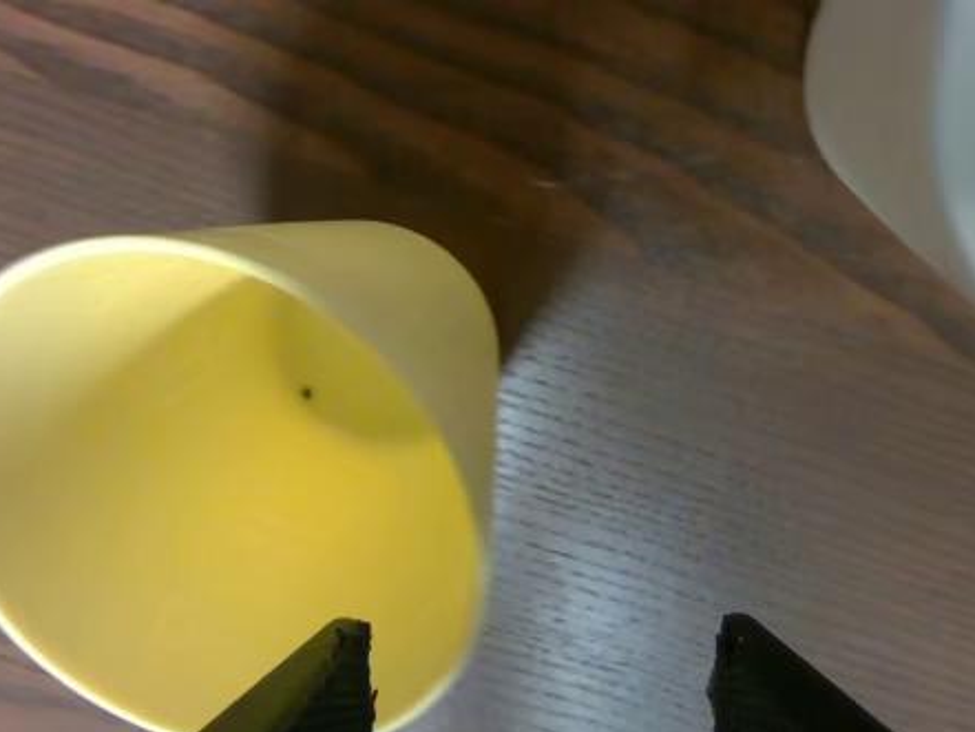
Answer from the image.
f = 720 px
the yellow bowl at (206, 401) distance along gripper axis:
5.8 cm.
TCP aim correction toward the yellow bowl:
6.3 cm left, 0.9 cm up.
